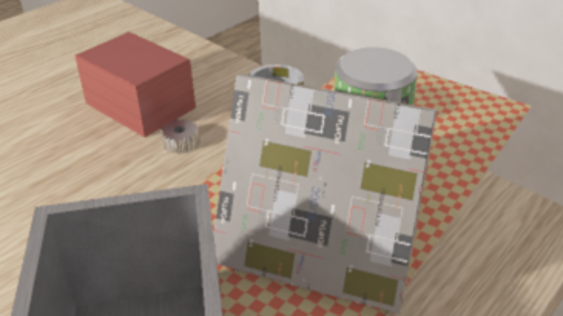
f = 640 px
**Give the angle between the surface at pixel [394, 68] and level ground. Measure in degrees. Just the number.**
0

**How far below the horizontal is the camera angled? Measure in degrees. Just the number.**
38

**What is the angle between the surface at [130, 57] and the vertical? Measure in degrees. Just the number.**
90

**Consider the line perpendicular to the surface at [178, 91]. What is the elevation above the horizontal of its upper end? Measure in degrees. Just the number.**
0

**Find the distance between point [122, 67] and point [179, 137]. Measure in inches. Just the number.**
4

